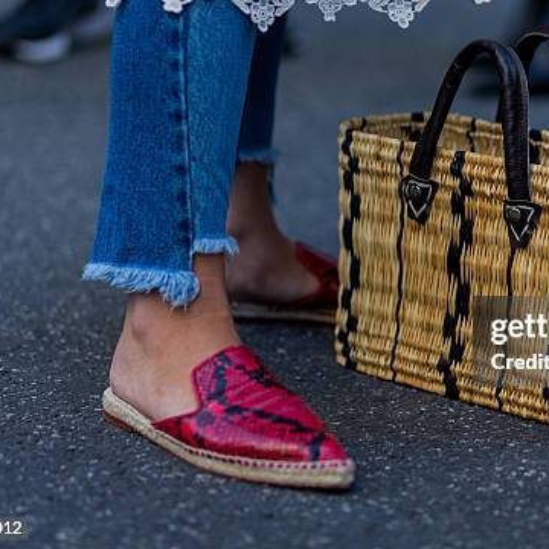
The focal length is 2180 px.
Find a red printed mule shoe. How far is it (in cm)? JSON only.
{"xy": [244, 426], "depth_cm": 195.1}
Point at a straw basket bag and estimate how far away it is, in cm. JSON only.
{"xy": [500, 240], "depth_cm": 207.1}
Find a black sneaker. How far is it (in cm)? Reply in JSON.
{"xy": [48, 20], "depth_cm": 356.3}
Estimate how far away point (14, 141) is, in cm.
308.6
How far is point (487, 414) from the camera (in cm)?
211.8
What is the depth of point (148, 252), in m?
1.984
